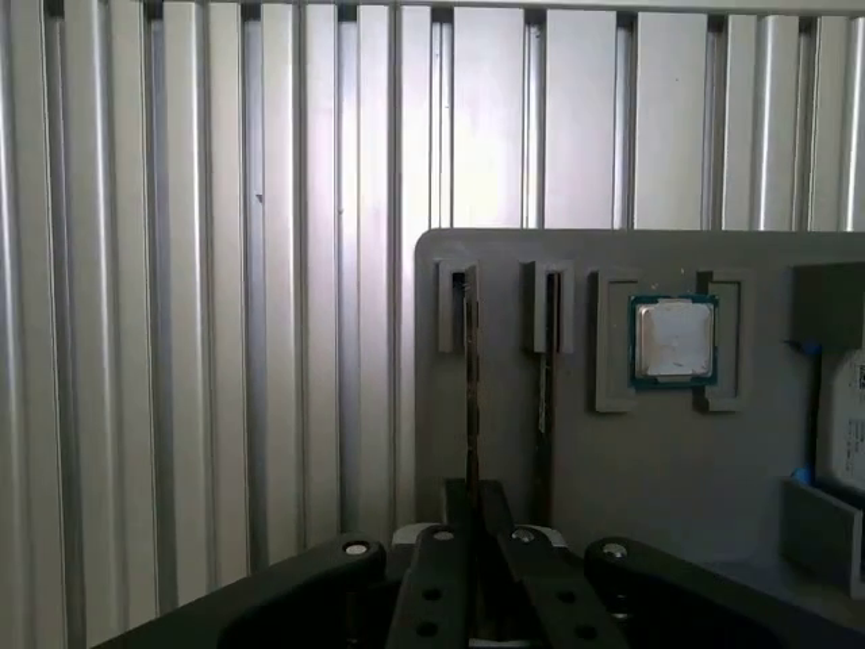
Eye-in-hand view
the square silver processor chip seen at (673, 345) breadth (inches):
1.3
